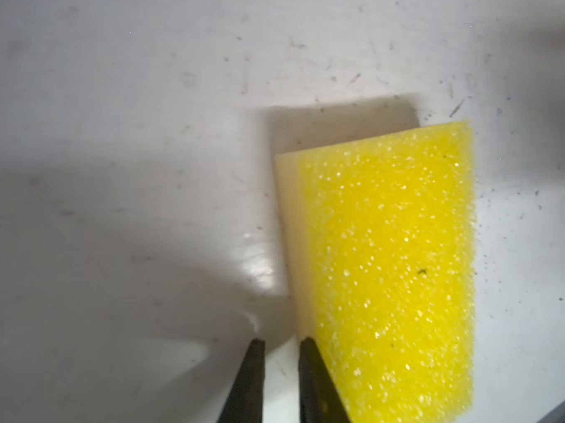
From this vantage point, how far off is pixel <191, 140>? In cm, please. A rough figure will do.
Roughly 8 cm from the viewpoint.
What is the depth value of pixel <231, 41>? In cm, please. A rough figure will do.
About 8 cm from the camera.
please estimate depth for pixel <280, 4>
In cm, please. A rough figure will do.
About 8 cm.
